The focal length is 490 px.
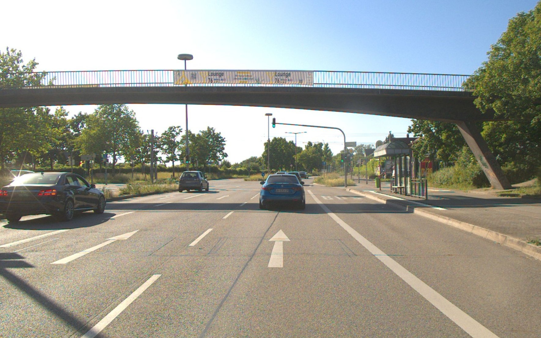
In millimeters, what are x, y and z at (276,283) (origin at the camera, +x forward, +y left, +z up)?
(7008, -86, -1546)

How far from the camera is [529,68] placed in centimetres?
2048

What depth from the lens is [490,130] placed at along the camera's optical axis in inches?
1351

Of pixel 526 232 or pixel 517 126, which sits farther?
pixel 517 126

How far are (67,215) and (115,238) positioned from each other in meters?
4.06

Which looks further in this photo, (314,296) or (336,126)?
(336,126)

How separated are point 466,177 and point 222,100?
17.5 m

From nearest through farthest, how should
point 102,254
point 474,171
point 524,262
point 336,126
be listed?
point 524,262, point 102,254, point 474,171, point 336,126

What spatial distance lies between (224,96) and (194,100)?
180 cm

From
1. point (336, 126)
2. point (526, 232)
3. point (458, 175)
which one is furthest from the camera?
point (336, 126)

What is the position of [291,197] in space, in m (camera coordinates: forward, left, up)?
(19.05, -0.83, -1.04)

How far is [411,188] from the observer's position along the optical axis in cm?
2742

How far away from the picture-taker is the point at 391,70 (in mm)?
27857

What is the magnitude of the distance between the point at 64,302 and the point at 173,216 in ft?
36.0

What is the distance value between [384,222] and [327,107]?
16.1 metres

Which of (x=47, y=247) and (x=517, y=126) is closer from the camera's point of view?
(x=47, y=247)

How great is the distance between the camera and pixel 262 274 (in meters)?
7.66

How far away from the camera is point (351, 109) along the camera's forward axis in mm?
29690

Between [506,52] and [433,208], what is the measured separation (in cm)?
1075

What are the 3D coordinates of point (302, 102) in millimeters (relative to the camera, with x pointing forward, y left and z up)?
(29262, -1898, 3749)

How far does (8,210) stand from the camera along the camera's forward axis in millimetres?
14015

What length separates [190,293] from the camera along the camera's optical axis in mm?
6634

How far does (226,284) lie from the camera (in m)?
6.92
